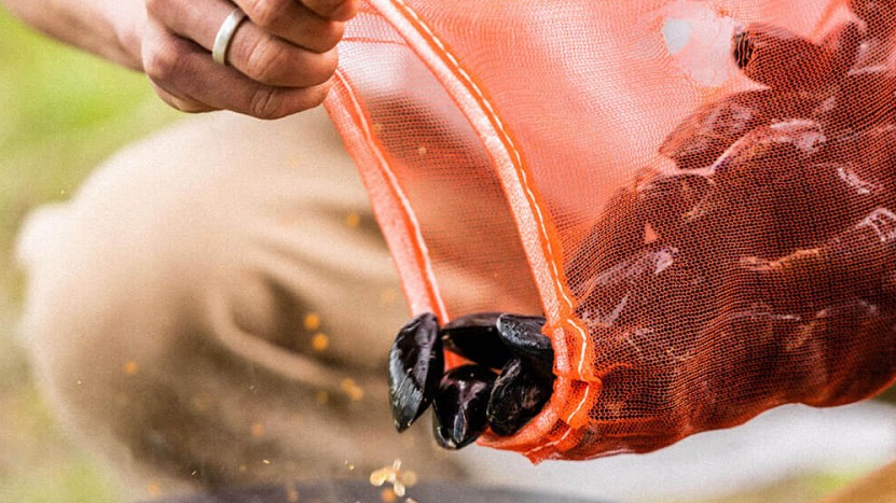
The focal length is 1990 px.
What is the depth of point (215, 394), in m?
1.23
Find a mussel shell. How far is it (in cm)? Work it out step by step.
Pixel: (414, 369)
Edge pixels: (402, 431), (425, 312)
Size in the image = √((425 − 402)² + (431 − 312)²) = 121 px
Physical size ≈ 5.3 cm
Depth = focal length × physical size ÷ size in the image = 1990 × 5.3 ÷ 121 = 87.2 cm
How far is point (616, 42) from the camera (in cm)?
88.5
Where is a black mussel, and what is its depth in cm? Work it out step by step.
Pixel: (794, 56)
Edge pixels: (732, 55), (855, 56)
Size in the image = √((855 − 732)² + (56 − 55)²) = 123 px
Physical size ≈ 5.4 cm
Depth = focal length × physical size ÷ size in the image = 1990 × 5.4 ÷ 123 = 87.4 cm
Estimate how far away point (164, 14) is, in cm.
83.2
